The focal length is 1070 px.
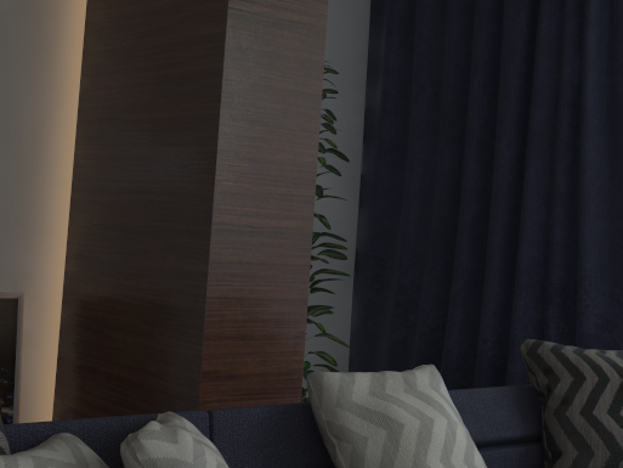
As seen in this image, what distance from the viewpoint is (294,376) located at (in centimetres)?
397

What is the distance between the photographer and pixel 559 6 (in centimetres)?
462

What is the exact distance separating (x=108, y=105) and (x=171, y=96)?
467mm

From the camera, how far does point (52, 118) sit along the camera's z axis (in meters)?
4.55

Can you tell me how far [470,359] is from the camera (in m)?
4.97

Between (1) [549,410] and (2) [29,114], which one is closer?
(1) [549,410]

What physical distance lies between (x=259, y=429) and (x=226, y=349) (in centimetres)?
112

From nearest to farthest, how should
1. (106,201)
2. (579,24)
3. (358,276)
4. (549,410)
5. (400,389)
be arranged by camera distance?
(400,389) → (549,410) → (106,201) → (579,24) → (358,276)

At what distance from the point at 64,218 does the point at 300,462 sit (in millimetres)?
2253

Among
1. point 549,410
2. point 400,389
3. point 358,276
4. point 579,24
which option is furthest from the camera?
point 358,276

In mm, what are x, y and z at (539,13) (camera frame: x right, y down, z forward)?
(1002, -963, 4636)

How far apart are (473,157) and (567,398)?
1.83 meters

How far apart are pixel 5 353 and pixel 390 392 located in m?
2.23

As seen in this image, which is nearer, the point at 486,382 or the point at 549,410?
the point at 549,410

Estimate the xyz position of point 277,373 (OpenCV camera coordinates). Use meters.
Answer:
(-0.12, 0.50, 3.92)

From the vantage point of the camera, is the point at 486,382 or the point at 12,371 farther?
the point at 486,382

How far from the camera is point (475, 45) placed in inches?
193

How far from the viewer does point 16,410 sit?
14.6ft

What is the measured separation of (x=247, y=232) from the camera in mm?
3794

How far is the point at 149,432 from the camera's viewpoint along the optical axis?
7.05 feet

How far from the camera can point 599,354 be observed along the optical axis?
3385 mm

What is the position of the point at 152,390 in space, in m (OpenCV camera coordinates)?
(-0.57, 0.56, 3.93)

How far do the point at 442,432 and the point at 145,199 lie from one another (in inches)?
68.2
